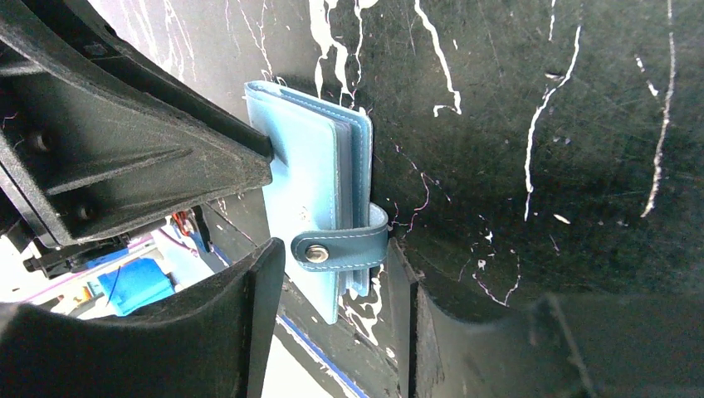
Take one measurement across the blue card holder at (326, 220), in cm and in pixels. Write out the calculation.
True size ≈ 10.1 cm
Opposite edges: (305, 95), (341, 295)
Size in pixels = √((341 - 305)² + (295 - 95)²) = 203 px
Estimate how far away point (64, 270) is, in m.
0.377
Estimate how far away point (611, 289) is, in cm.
10.1
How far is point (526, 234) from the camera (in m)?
0.113
